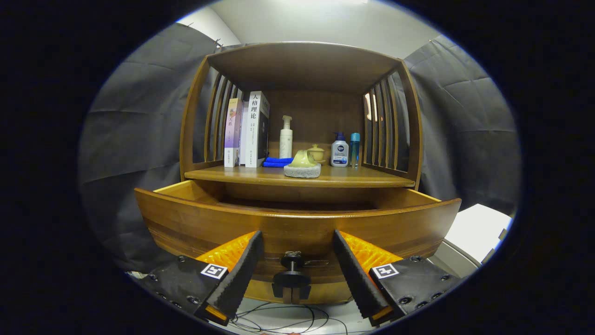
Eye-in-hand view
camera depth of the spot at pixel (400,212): 5.5 in
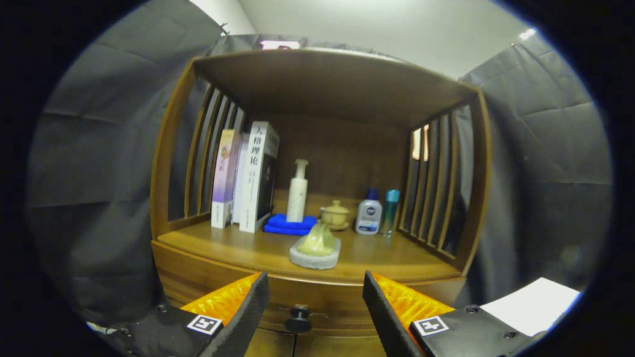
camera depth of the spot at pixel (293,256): 10.6 in
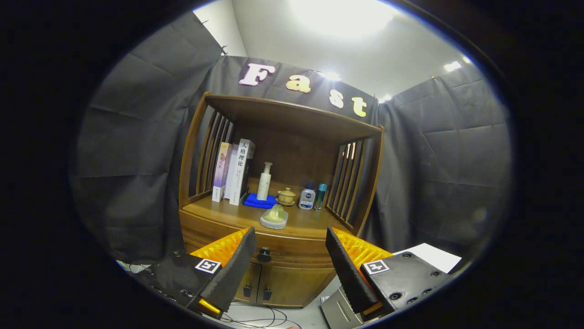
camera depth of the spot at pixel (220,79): 36.5 in
